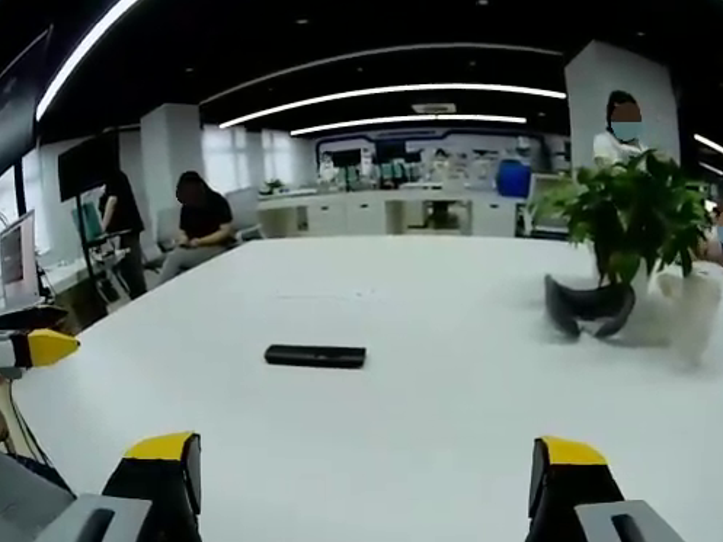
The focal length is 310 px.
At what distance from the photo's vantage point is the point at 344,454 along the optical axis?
26.5 centimetres

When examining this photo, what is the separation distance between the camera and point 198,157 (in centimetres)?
343.1

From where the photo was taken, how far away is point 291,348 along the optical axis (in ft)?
1.45

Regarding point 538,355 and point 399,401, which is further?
point 538,355

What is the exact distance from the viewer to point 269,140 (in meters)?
4.66

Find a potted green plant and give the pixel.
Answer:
[633,231]

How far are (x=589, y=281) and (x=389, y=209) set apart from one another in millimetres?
2219

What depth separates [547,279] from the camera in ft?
1.48

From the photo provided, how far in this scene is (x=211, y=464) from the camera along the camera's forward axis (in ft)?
0.81

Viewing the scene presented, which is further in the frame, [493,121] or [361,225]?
[493,121]

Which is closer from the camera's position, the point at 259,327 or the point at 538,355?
the point at 538,355

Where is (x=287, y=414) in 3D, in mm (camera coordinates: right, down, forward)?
(-87, 167, 323)

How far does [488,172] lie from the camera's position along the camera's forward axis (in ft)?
10.23

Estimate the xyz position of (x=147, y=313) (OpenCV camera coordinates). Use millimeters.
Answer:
(-545, 98, 641)

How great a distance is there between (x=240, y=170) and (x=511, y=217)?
3886 mm

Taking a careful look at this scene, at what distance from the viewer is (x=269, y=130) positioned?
465.6 cm

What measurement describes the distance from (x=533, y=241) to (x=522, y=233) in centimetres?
155.0

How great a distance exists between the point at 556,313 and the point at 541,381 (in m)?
0.14
